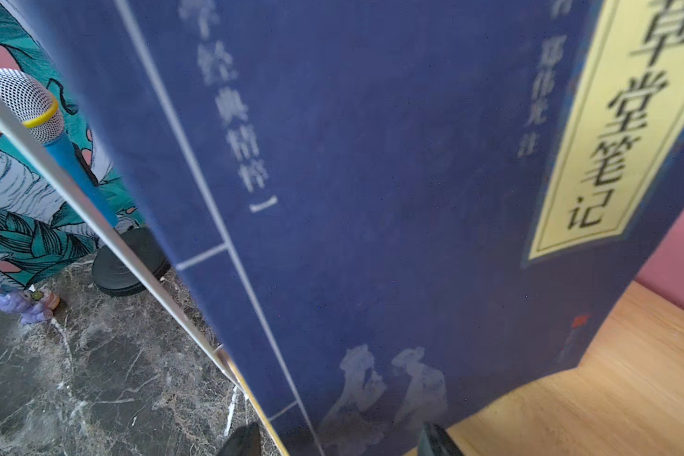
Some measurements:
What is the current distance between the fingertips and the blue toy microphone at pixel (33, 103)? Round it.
36 centimeters
